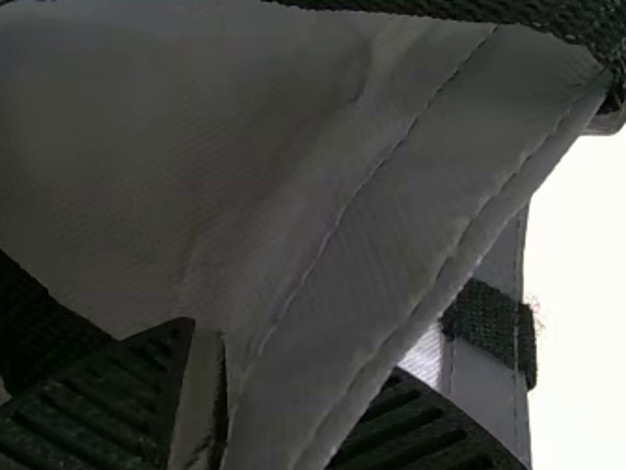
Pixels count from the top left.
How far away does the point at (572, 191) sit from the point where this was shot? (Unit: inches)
around 17.1in

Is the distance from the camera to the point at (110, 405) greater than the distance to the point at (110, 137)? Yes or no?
no

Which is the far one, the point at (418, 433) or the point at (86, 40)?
the point at (86, 40)

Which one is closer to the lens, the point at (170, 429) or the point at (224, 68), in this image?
the point at (170, 429)

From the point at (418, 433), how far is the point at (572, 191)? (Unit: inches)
around 14.4in

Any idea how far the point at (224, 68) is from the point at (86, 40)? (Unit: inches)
around 1.7in

